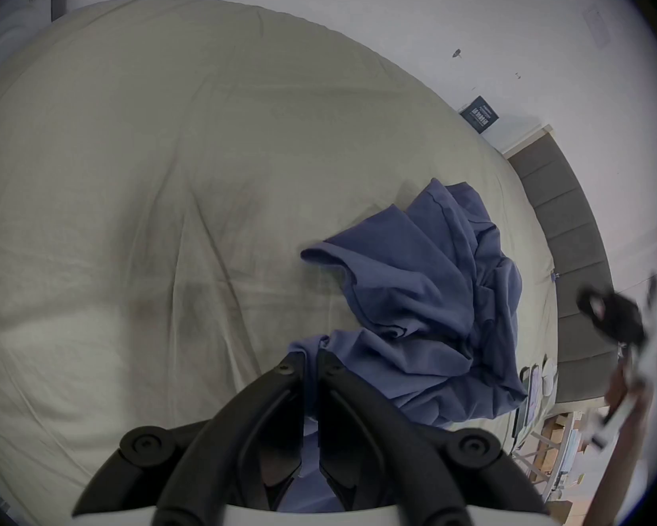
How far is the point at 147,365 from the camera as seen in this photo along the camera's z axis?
0.096 metres

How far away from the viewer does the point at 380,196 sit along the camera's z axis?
8.78 inches

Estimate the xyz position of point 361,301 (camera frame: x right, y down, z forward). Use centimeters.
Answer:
(2.7, 3.1, 17.6)

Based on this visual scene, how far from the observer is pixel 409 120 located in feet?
1.099

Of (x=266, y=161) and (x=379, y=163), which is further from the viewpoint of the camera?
(x=379, y=163)

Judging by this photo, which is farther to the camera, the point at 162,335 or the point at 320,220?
the point at 320,220

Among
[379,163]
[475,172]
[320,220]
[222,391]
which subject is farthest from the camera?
[475,172]

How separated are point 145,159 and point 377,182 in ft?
0.717

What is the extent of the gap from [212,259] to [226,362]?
2.61 inches

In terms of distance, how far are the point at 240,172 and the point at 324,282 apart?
10.7 cm

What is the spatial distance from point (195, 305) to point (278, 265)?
6.2 centimetres

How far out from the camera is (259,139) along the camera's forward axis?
17.4 cm

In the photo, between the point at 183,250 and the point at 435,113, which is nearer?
the point at 183,250

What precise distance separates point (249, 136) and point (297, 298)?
14.5 cm

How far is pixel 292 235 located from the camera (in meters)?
0.164

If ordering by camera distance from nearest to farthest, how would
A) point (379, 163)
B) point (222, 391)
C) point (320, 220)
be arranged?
1. point (222, 391)
2. point (320, 220)
3. point (379, 163)

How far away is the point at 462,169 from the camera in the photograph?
38.4 centimetres

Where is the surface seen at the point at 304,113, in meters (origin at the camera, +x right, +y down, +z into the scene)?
(-0.024, -0.164, 0.211)

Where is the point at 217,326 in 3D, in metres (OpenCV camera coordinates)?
(-0.067, 0.039, 0.124)

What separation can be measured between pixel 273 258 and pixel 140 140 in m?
0.151

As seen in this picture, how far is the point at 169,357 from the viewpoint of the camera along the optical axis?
104 mm

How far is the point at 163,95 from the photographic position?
13.8 centimetres

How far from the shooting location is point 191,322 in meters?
0.117
